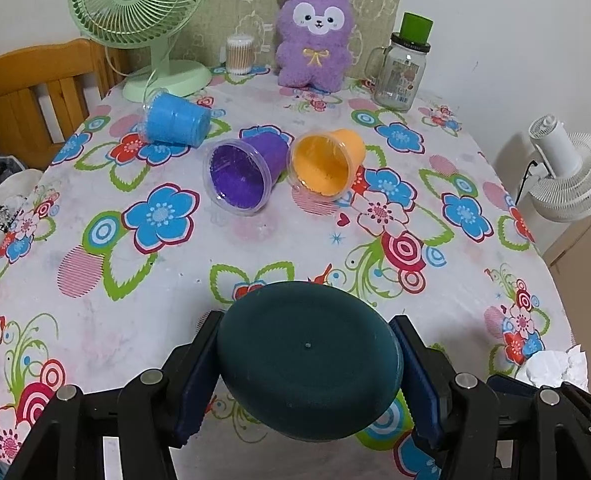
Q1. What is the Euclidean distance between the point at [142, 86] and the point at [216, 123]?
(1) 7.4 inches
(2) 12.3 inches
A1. 1

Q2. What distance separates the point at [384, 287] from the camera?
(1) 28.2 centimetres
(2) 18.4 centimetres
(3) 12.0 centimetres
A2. 1

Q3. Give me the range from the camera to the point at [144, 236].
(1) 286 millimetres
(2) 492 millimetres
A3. 1

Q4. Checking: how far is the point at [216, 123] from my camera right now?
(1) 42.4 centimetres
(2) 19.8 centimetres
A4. 1

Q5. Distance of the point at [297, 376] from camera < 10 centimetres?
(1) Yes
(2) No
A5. 1

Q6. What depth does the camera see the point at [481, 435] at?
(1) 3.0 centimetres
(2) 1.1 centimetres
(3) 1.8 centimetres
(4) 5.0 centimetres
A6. 4

